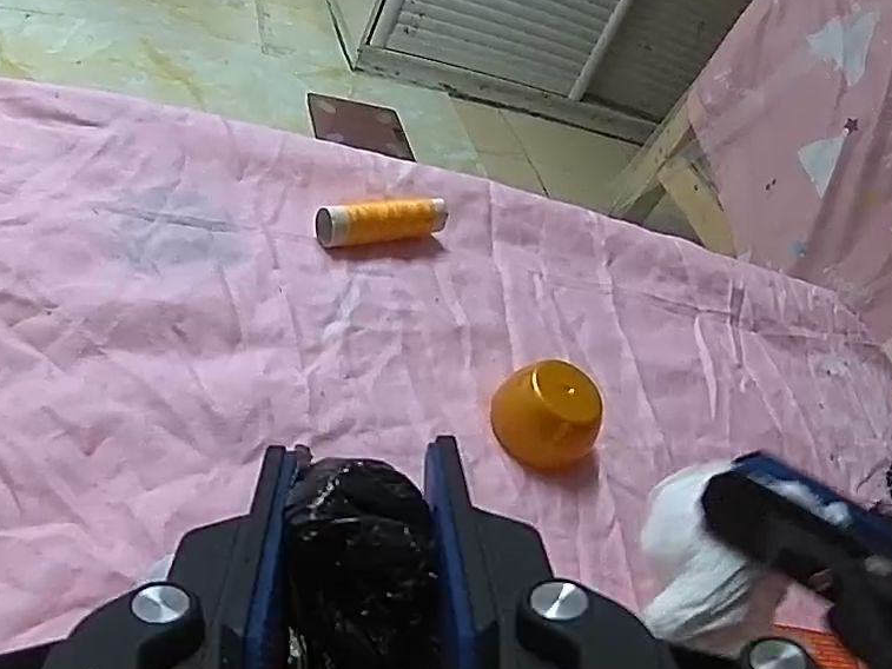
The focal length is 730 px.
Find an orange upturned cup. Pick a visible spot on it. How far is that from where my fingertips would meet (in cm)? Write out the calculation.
Where the fingertips would meet: at (356, 478), depth: about 13.1 cm
Orange upturned cup: at (546, 412), depth: about 24.0 cm
Ahead = object depth - fingertip depth = 24.0 - 13.1 = 10.9 cm
Right of the fingertips: about 6.5 cm
Down from the fingertips: about 0.8 cm
Total distance = sqrt(ahead^2 + right^2 + down^2) = sqrt(10.9^2 + 6.5^2 + 0.8^2) = 12.7 cm
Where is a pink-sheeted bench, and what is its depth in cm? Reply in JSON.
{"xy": [72, 336], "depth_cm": 21.7}
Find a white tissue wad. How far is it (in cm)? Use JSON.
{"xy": [691, 554], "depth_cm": 16.4}
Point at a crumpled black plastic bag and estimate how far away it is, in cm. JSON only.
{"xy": [343, 618], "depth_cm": 10.0}
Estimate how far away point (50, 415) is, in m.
0.196
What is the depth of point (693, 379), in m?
0.313
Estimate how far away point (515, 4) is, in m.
2.014
